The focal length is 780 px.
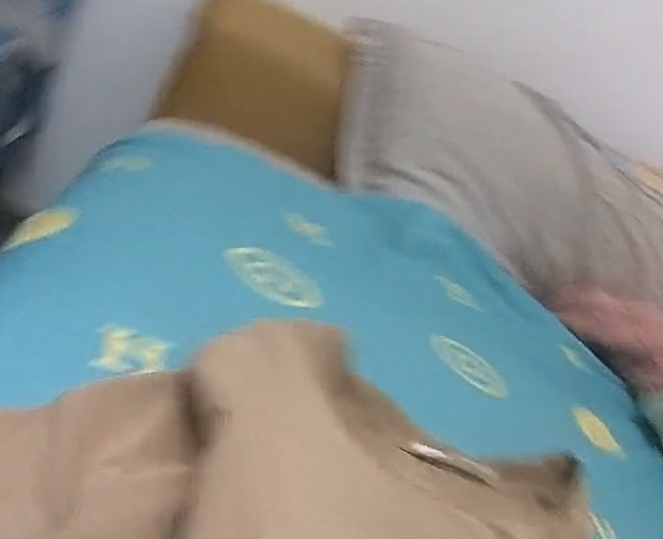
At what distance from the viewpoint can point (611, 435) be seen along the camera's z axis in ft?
2.248

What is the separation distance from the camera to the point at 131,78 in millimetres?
1158

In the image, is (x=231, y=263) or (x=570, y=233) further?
(x=570, y=233)

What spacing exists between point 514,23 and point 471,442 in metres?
0.852

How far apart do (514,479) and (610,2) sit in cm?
96.1

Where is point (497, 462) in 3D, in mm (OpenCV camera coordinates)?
(103, 113, 454)

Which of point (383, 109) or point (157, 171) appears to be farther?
point (383, 109)

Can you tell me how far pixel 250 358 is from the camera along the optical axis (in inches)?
14.19

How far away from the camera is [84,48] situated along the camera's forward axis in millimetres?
1142

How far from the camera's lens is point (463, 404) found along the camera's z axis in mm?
540

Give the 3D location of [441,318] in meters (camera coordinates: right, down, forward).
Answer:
(0.099, 0.042, 0.688)

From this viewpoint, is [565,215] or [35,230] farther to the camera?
[565,215]

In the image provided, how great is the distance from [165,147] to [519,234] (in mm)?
473

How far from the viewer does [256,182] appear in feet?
2.545

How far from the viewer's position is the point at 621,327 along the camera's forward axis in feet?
3.170

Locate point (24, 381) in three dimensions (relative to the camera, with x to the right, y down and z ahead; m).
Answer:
(-0.139, 0.048, 0.328)

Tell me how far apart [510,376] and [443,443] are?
9.25 inches

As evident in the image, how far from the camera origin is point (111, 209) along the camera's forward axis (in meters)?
0.556

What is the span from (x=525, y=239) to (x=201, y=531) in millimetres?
800

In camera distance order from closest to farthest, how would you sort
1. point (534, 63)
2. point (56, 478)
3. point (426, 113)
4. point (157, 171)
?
1. point (56, 478)
2. point (157, 171)
3. point (426, 113)
4. point (534, 63)

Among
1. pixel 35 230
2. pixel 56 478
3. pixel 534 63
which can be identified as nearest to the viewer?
pixel 56 478

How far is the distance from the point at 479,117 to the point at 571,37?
304 millimetres

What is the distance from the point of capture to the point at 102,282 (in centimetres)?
44.4
